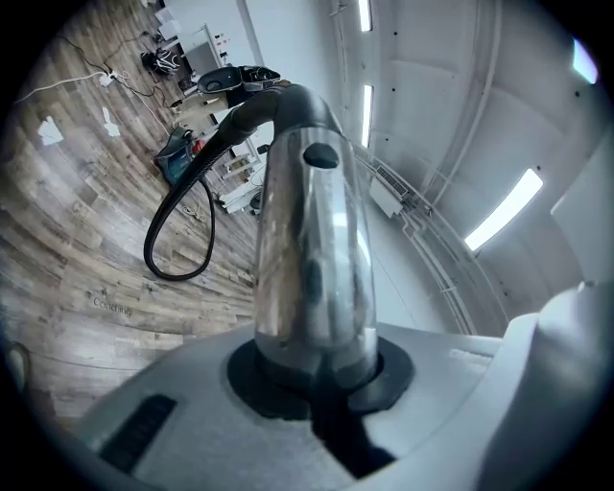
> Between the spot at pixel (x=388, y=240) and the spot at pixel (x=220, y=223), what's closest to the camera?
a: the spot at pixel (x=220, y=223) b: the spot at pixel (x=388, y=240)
a
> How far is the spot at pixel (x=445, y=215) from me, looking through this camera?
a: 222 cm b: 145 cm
a
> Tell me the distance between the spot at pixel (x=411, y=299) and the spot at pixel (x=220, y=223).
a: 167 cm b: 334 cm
b
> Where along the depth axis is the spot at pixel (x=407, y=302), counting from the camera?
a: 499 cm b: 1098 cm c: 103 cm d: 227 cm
d
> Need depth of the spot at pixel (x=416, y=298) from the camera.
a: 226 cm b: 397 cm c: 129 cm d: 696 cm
a
